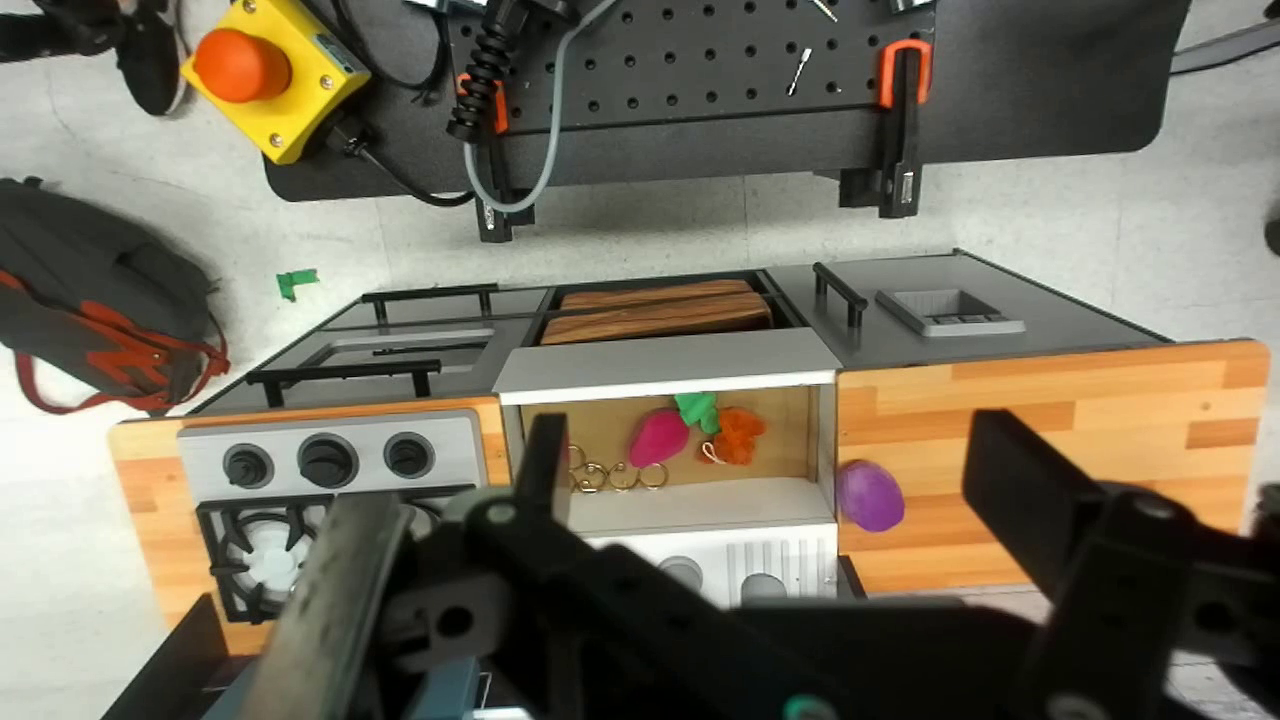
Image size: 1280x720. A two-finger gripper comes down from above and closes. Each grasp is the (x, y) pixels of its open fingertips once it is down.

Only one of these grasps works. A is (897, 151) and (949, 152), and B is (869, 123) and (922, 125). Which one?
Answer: B

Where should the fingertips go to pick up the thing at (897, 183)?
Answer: [[867, 129], [926, 131]]

